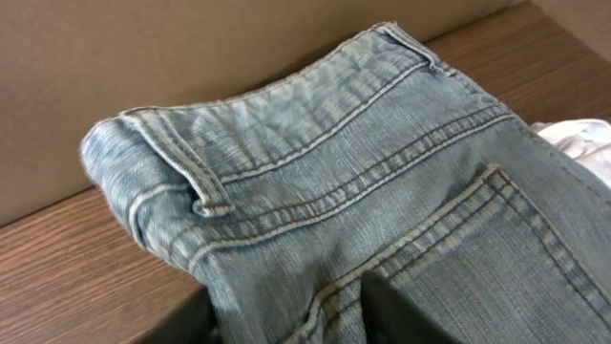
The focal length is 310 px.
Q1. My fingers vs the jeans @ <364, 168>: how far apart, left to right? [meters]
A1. My estimate is 0.028 m right.

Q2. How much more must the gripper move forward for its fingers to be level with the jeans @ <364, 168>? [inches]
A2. About 2.2 in along the axis.

